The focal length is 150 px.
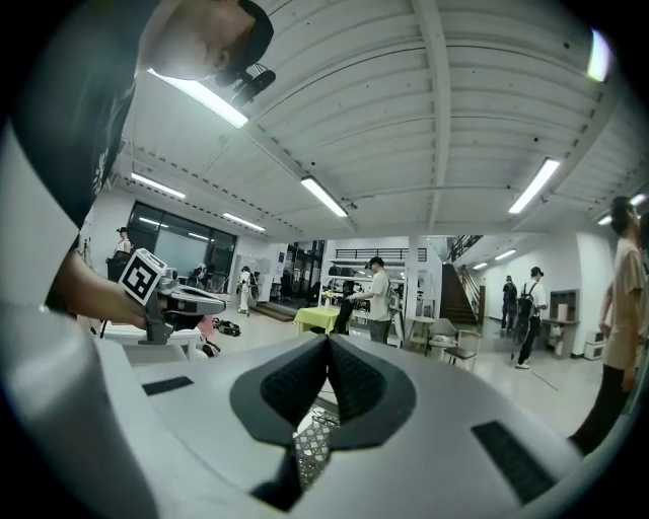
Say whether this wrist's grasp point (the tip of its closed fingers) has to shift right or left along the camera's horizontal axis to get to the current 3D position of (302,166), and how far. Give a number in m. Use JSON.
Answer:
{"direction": "left", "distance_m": 0.373}

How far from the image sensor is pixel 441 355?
215.9 cm

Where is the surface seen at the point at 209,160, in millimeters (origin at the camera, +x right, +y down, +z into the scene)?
(-1951, -1653, 1890)

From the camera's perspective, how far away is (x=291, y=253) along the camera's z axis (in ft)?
18.98

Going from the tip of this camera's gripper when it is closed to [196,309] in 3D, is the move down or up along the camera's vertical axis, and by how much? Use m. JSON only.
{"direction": "down", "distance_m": 0.034}

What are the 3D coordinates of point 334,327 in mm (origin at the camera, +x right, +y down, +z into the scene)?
(98, 1018, 2206)

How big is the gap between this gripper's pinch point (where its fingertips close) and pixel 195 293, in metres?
0.31

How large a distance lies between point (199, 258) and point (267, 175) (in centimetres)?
394.2

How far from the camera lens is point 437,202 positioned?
6.961ft

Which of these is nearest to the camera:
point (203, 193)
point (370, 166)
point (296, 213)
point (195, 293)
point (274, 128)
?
point (195, 293)

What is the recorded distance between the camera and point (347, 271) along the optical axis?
3679 millimetres

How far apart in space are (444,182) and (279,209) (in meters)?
3.47

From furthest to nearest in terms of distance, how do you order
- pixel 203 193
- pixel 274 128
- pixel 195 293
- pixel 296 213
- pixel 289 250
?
pixel 289 250, pixel 296 213, pixel 203 193, pixel 274 128, pixel 195 293

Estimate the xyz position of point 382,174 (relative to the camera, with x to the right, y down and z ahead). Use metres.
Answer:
(0.834, -1.300, 2.073)

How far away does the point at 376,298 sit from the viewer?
79.16 inches

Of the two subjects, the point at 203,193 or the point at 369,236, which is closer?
the point at 203,193

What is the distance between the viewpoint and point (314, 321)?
2185mm

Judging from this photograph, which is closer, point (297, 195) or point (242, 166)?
point (242, 166)

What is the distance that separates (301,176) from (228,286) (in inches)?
188.12

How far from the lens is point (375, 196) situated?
2244mm

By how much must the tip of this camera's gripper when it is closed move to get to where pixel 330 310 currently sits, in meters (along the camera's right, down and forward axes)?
(0.048, 0.807, 2.449)

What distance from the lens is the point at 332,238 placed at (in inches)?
185.68

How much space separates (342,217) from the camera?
3415 millimetres

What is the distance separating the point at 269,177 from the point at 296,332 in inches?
128.46

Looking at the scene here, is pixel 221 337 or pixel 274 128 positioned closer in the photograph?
pixel 274 128

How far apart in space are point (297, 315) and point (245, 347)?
3.390 feet

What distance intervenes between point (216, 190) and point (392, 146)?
3402mm
